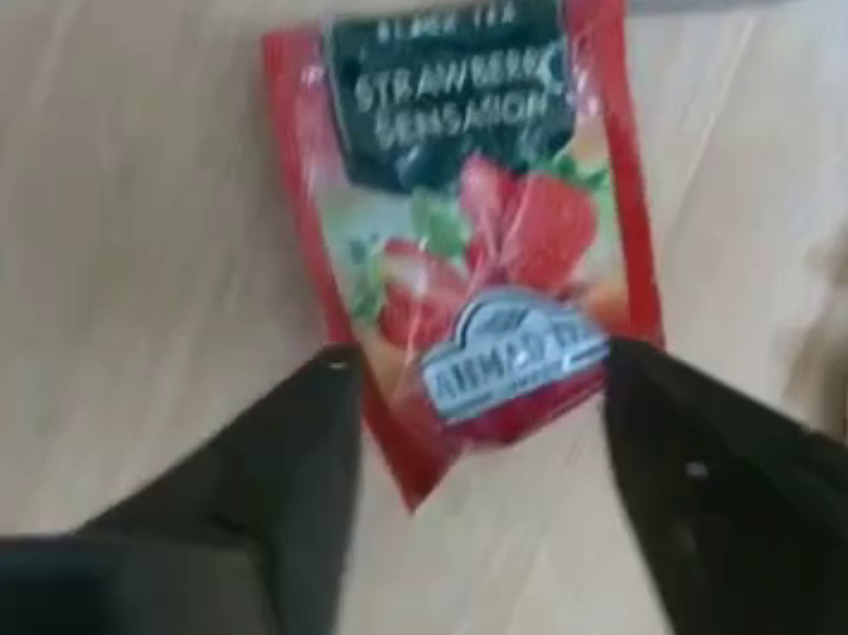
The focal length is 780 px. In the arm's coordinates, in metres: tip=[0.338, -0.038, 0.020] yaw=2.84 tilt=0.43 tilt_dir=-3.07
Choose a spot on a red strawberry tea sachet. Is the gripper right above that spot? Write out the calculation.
Red strawberry tea sachet: at (459, 230)
Going straight down, the gripper lands at: (477, 359)
Error right in the image: about -0.004 m
Error up in the image: about 0.020 m
Image right, in the arm's axes = (cos(yaw), sin(yaw)) = (cos(2.84), sin(2.84)) = (-0.955, 0.297)
Image up, in the arm's axes = (-sin(yaw), cos(yaw)) = (-0.297, -0.955)
Move = error right * image right + error up * image up = -0.004 * (-0.955, 0.297) + 0.020 * (-0.297, -0.955) = (-0.002, -0.020) m
Target = tip + move = (0.338, -0.038) + (-0.002, -0.020) = (0.336, -0.058) m
Length of the move = sqrt((-0.002)^2 + (-0.020)^2) = 0.02010 m
Lined up (within 0.02 m)? 0.02010 >= 0.02, so no
